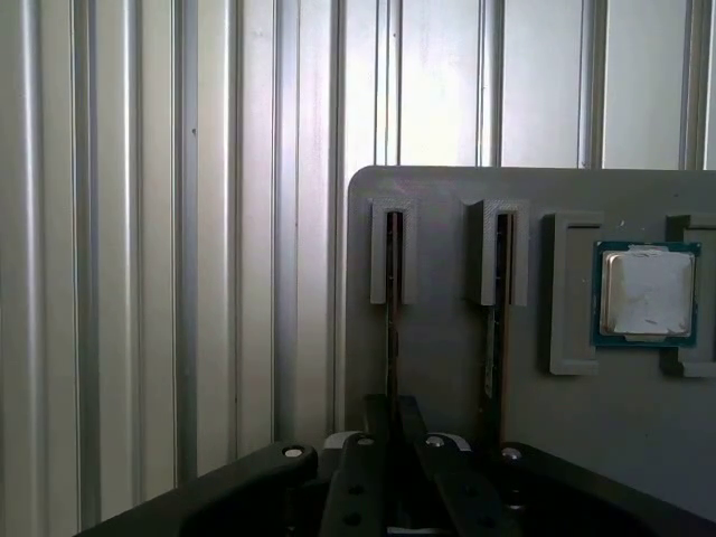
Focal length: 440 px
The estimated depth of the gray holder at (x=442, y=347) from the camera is 17 cm.
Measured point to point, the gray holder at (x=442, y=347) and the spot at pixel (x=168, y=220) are 12 cm apart.
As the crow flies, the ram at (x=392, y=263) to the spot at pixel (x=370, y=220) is 2 cm.
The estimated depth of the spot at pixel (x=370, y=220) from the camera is 16 cm.
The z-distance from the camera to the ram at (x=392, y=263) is 15 cm.
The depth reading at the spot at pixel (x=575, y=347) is 16 cm.
